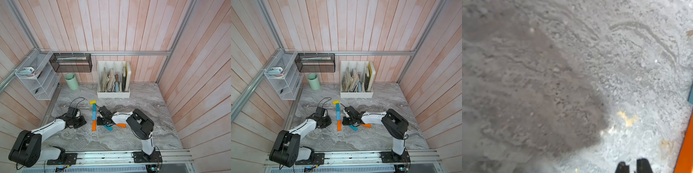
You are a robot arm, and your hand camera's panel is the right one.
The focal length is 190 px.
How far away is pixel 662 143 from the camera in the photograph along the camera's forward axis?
0.125 meters

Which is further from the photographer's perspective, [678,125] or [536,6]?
[678,125]

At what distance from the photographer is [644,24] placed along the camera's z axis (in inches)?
3.69

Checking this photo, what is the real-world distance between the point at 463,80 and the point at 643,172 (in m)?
0.077

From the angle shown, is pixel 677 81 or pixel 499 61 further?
pixel 677 81

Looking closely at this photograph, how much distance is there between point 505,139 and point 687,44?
0.342 ft

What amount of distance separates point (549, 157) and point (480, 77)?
0.046m

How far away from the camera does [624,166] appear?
90 millimetres

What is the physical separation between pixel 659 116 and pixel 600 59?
0.055 m

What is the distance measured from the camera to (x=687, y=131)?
0.126 metres

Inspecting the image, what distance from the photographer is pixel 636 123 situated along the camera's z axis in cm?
11.4

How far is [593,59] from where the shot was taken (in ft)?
0.309

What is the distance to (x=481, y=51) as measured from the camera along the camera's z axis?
8.3cm

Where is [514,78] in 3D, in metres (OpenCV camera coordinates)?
(-0.024, -0.004, 0.090)

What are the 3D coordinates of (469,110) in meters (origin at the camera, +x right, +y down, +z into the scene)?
(-0.039, 0.007, 0.090)

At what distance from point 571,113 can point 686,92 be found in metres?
0.075

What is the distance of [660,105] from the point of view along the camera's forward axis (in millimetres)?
115

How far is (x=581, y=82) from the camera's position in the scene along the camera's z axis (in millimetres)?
97

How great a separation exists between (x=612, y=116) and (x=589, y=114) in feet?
0.044

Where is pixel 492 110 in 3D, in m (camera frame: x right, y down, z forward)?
(-0.032, 0.008, 0.092)

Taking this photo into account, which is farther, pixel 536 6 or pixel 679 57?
pixel 679 57
